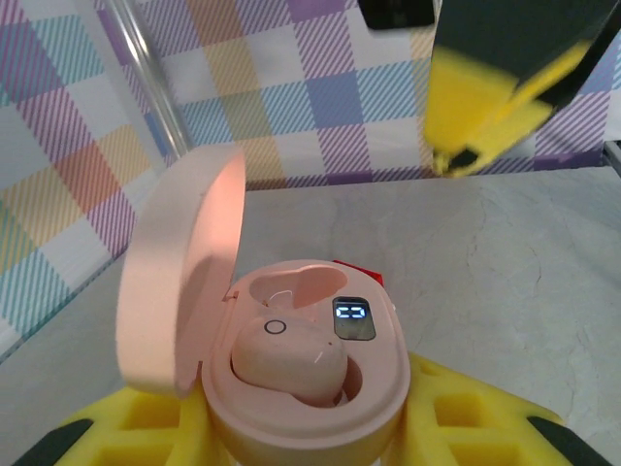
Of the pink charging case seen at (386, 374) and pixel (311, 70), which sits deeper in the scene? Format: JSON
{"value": "pixel (311, 70)"}
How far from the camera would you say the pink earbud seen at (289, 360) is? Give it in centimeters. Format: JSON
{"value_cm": 6.2}
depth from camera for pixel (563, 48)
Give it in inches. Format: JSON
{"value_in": 5.2}
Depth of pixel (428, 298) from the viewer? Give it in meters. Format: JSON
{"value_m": 0.383}
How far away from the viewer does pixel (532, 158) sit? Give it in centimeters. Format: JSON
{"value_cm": 60.3}
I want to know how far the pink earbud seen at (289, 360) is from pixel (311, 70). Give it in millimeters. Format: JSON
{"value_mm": 645}
